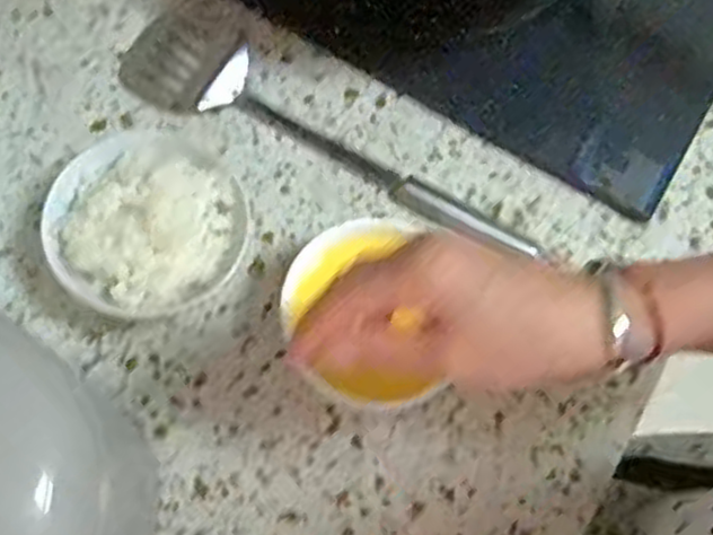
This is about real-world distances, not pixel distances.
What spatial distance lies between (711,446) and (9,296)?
530mm

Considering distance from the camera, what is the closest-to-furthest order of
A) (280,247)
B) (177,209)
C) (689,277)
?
(689,277), (177,209), (280,247)

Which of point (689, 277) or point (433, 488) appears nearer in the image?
point (689, 277)

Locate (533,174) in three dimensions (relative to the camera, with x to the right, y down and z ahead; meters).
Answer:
(0.132, -0.070, 0.639)

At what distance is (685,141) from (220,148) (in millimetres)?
354

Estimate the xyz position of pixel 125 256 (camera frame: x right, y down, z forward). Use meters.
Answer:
(-0.151, -0.007, 0.537)

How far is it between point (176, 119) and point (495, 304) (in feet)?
1.225

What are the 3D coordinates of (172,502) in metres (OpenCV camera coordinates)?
(-0.123, 0.156, 0.548)

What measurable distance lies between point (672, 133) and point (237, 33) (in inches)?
13.55

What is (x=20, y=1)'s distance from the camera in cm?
65.9

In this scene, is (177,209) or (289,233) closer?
(177,209)

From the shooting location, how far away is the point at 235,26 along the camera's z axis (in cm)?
65.8

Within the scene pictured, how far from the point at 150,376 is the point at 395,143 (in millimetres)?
251

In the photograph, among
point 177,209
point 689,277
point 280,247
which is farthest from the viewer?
point 280,247

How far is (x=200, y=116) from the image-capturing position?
0.631 metres

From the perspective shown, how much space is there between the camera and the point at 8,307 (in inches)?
22.75

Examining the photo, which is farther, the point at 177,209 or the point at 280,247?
the point at 280,247

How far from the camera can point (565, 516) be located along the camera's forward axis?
0.566 meters

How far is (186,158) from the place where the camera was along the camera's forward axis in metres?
0.580

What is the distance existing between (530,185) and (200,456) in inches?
12.33

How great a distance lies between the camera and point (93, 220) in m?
0.543

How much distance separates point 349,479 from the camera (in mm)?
562

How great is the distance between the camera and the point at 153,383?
0.574 meters
